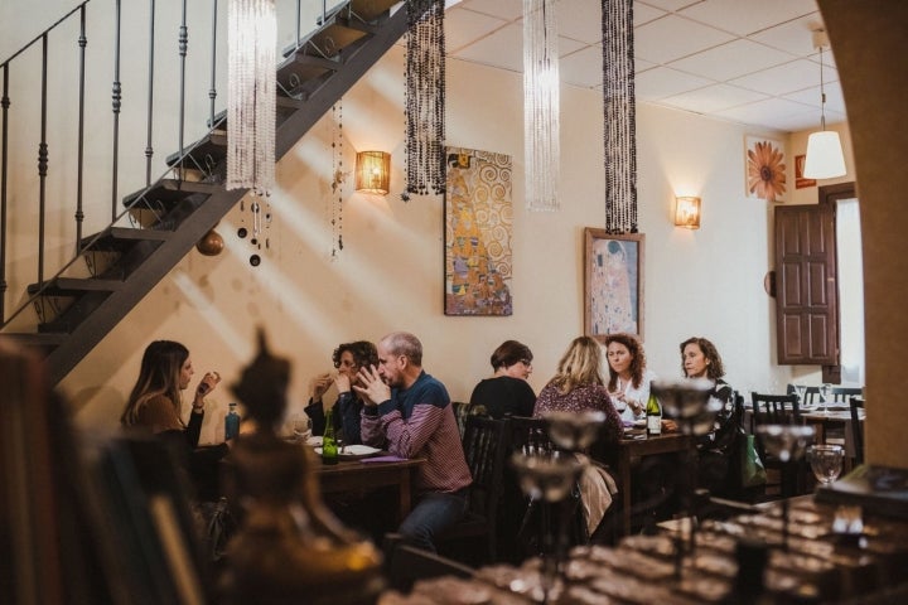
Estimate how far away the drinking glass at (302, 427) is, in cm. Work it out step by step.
Edges: (303, 413), (303, 441)
Physical size ≈ 14.4 cm
Apparent size = 441 - 413 = 28 px
Focal length ≈ 810 px
Depth = focal length · physical size / apparent size = 810 · 14.4 / 28 = 416.6 cm
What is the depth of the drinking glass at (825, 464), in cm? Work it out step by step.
Edges: (825, 444), (825, 485)
Physical size ≈ 13.6 cm
Apparent size = 485 - 444 = 41 px
Depth = focal length · physical size / apparent size = 810 · 13.6 / 41 = 268.7 cm
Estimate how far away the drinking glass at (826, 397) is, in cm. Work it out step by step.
Edges: (826, 383), (825, 410)
Physical size ≈ 24.6 cm
Apparent size = √((826 - 825)² + (410 - 383)²) = 27 px
Depth = focal length · physical size / apparent size = 810 · 24.6 / 27 = 738.0 cm
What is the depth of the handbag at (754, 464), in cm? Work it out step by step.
Edges: (750, 434), (752, 487)
Physical size ≈ 33.2 cm
Apparent size = √((752 - 750)² + (487 - 434)²) = 53 px
Depth = focal length · physical size / apparent size = 810 · 33.2 / 53 = 507.4 cm
